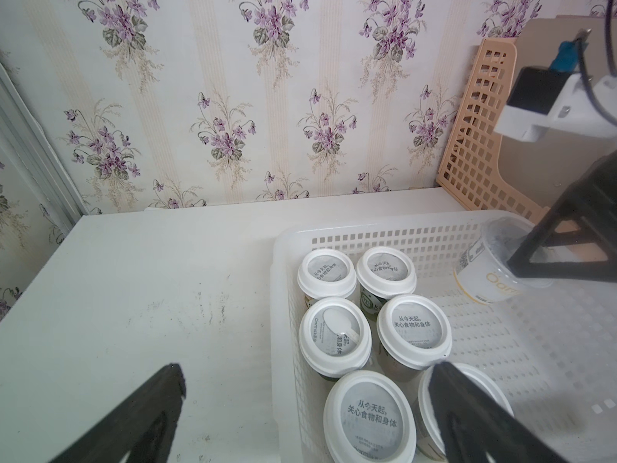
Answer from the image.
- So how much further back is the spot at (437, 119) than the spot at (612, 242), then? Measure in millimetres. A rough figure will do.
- around 417 millimeters
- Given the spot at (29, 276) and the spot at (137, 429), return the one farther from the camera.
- the spot at (29, 276)
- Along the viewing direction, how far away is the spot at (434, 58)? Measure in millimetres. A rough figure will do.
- around 500 millimeters
